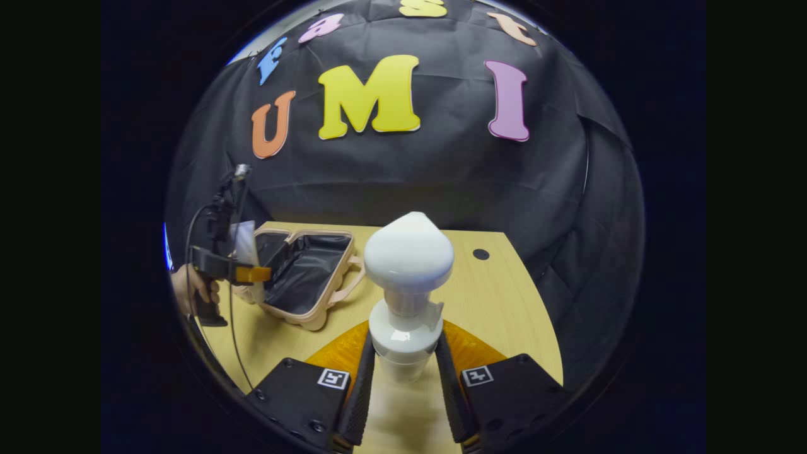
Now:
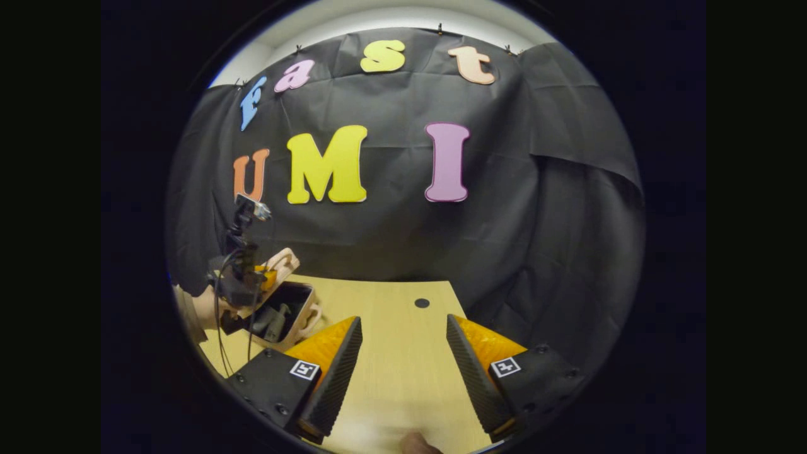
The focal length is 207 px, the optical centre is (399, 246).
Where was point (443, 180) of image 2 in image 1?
[506, 116]
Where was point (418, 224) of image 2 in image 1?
[476, 162]
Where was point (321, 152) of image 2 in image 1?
[363, 81]
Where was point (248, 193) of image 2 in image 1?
[269, 140]
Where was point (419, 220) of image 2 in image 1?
[479, 156]
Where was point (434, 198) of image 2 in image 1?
[497, 133]
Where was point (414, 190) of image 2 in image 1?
[476, 121]
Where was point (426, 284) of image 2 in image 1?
[482, 234]
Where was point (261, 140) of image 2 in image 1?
[285, 85]
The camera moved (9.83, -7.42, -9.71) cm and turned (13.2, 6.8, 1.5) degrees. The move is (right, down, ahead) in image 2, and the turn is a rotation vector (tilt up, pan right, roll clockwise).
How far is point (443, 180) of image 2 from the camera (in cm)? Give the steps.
In image 1: (506, 116)
Lens distortion: too large to triangulate
Depth by eye ≈ 71.1 cm
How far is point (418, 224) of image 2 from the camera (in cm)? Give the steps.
In image 1: (476, 162)
Lens distortion: too large to triangulate
Depth by eye ≈ 77.9 cm
